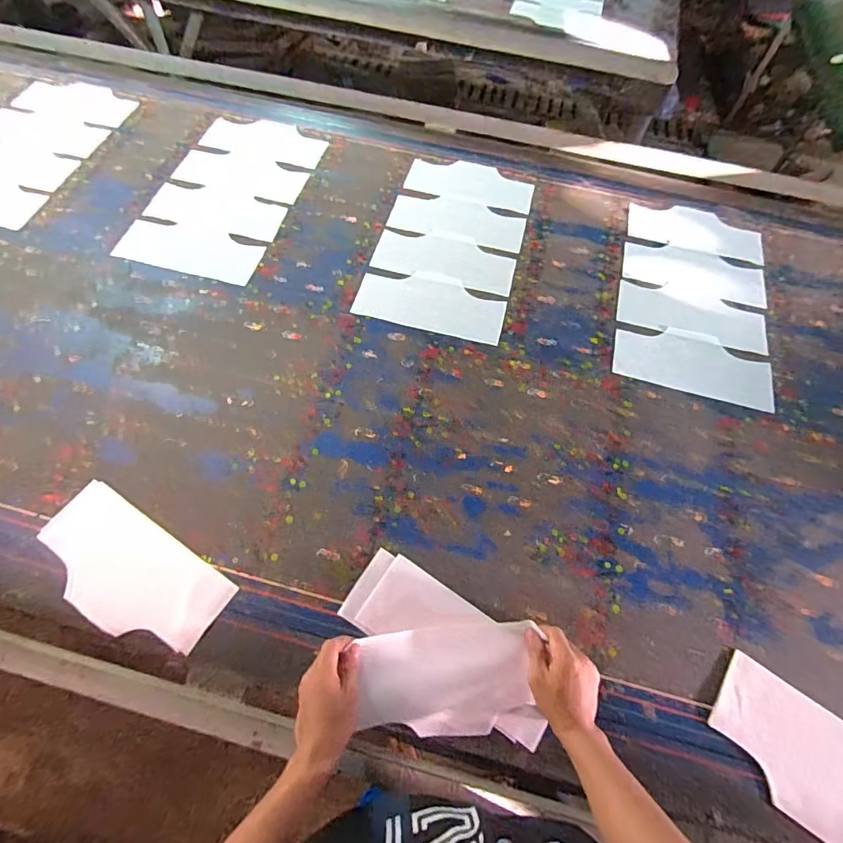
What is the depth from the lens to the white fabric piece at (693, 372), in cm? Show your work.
Opposite edges: (613, 345), (772, 386)
Physical size parallel to the image plane ≈ 30.6 cm
Size in pixels = √((772 - 613)² + (386 - 345)²) = 164 px
Focal length ≈ 450 px
Depth = focal length · physical size / size in pixels = 450 · 30.6 / 164 = 84.0 cm
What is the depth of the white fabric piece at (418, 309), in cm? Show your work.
Opposite edges: (360, 286), (504, 320)
Physical size parallel to the image plane ≈ 28.7 cm
Size in pixels = √((504 - 360)² + (320 - 286)²) = 148 px
Depth = focal length · physical size / size in pixels = 450 · 28.7 / 148 = 87.3 cm
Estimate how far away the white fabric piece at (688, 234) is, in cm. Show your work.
Opposite edges: (627, 215), (762, 245)
Physical size parallel to the image plane ≈ 30.6 cm
Size in pixels = √((762 - 627)² + (245 - 215)²) = 138 px
Depth = focal length · physical size / size in pixels = 450 · 30.6 / 138 = 99.8 cm
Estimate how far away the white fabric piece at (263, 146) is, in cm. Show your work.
Opposite edges: (207, 129), (324, 152)
Physical size parallel to the image plane ≈ 28.6 cm
Size in pixels = √((324 - 207)² + (152 - 129)²) = 119 px
Depth = focal length · physical size / size in pixels = 450 · 28.6 / 119 = 108.2 cm
